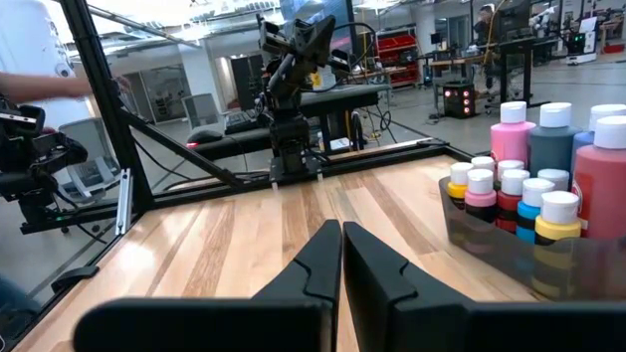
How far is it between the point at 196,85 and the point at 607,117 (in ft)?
16.75

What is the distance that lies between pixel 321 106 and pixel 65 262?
221.8 centimetres

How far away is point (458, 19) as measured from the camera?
197.64 inches

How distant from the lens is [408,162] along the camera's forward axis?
30.01 inches

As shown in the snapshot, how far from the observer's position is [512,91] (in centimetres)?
448.1

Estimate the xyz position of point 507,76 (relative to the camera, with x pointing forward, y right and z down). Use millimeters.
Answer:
(4293, 2577, -1328)

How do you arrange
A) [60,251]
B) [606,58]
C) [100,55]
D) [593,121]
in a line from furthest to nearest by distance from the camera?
[606,58] > [60,251] > [100,55] > [593,121]

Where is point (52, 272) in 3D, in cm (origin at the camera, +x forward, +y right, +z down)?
(212.4, -172.3, 64.1)

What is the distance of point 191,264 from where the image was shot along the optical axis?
0.49 meters

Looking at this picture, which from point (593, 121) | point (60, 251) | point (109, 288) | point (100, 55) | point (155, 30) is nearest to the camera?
point (593, 121)

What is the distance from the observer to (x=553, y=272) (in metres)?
0.30

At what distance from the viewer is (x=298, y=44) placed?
0.57 m

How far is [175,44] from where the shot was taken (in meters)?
4.59

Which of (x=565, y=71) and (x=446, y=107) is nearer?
(x=446, y=107)

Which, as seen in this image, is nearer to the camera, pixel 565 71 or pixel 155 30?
pixel 155 30

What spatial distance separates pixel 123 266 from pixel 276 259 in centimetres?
25.3

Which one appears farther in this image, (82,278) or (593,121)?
(82,278)

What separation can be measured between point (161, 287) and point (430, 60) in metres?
5.55

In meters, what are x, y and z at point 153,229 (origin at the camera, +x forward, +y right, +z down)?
(0.637, -0.313, 0.105)

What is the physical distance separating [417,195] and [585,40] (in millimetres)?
6129

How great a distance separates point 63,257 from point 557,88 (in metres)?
6.04

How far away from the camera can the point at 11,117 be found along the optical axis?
2.240 feet

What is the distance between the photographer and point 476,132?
374.6 centimetres
